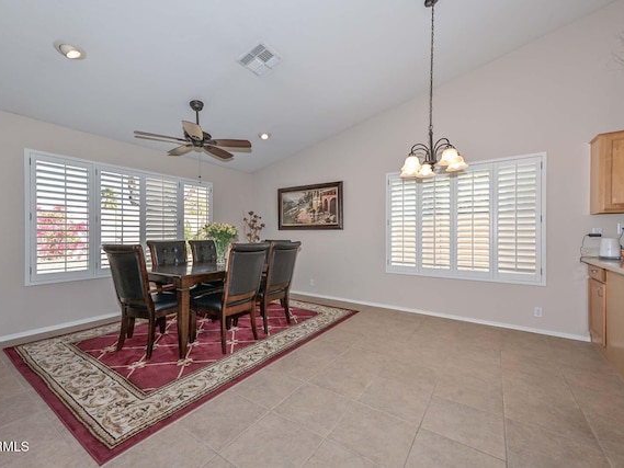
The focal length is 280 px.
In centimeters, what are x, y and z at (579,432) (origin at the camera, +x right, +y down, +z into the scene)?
(163, 121, 178)

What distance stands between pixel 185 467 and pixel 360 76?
13.3ft

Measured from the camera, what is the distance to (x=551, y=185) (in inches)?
135

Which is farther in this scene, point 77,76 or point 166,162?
point 166,162

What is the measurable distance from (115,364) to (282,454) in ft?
6.15

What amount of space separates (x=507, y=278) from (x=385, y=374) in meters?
2.29

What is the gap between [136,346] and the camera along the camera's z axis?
113 inches

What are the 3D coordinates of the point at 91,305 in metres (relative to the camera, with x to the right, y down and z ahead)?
(-3.06, 0.99, 3.74)

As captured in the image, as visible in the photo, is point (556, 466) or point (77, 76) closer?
point (556, 466)

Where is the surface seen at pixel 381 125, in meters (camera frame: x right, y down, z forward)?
(1.11, -1.76, 4.58)

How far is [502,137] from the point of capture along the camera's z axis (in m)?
3.69

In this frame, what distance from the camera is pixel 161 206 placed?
4.50 m

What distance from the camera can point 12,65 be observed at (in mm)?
2433

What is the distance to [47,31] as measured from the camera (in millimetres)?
2166

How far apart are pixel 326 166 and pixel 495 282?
3.18 meters

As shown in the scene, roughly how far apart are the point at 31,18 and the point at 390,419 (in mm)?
3926

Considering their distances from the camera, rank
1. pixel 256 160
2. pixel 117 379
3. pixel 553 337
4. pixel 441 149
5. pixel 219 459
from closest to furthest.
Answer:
pixel 219 459 → pixel 117 379 → pixel 553 337 → pixel 441 149 → pixel 256 160

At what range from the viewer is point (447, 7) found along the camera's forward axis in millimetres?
2781

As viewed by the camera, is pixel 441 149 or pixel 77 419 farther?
pixel 441 149

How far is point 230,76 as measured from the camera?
3.06 m

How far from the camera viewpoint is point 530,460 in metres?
1.55

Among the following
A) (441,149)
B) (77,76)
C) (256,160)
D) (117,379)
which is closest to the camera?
(117,379)

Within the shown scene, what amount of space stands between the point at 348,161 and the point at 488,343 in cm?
332
